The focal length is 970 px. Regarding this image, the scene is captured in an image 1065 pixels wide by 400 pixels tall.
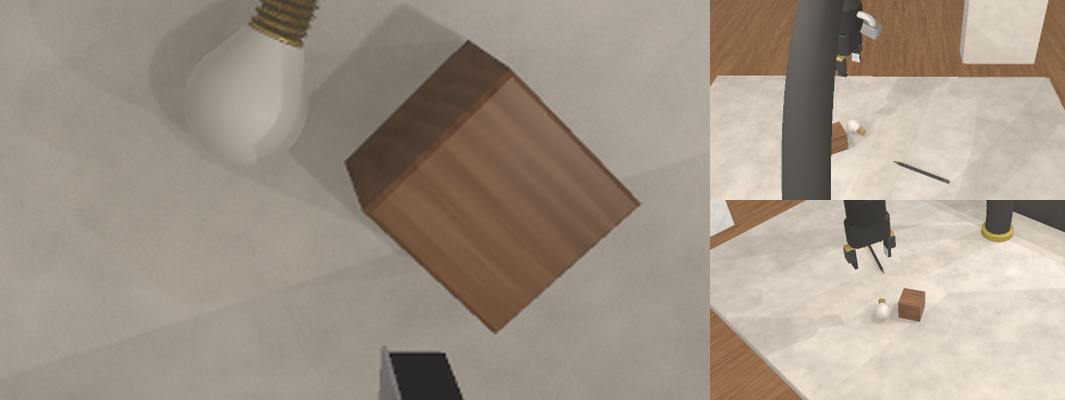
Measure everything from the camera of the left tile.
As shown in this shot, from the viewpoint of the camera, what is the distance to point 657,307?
1.074 feet

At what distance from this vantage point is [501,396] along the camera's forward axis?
33.2 cm

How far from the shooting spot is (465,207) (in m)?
0.254

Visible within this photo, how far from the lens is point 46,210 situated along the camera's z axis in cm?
29.5

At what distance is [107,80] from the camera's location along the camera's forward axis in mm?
285

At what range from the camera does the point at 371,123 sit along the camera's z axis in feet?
0.977

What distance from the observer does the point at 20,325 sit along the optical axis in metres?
0.305

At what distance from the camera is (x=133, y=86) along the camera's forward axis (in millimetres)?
286

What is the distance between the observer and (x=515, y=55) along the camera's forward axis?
296 mm
